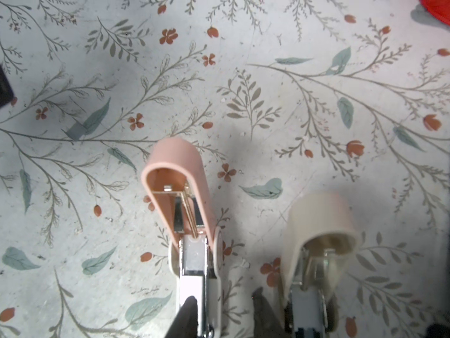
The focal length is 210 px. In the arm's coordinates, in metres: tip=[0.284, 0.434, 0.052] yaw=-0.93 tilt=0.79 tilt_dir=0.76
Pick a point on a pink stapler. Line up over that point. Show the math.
Pink stapler: pixel (174, 182)
Going straight down, the gripper lands at: (231, 294)
Gap right in the picture ≈ -0.017 m
Gap up in the picture ≈ 0.048 m
Picture right, in the arm's axes = (cos(yaw), sin(yaw)) = (cos(-0.93), sin(-0.93)) = (0.598, -0.802)
Picture up, in the arm's axes = (-sin(yaw), cos(yaw)) = (0.802, 0.598)
Move = gap right × picture right + gap up × picture up = -0.017 × (0.598, -0.802) + 0.048 × (0.802, 0.598) = (0.028, 0.042) m
New position = tip + move = (0.284, 0.434) + (0.028, 0.042) = (0.312, 0.476) m
Length of the move = √(0.028² + 0.042²) = 0.050 m
Already lined up (within 0.02 m)? 0.050 ≥ 0.02, so no
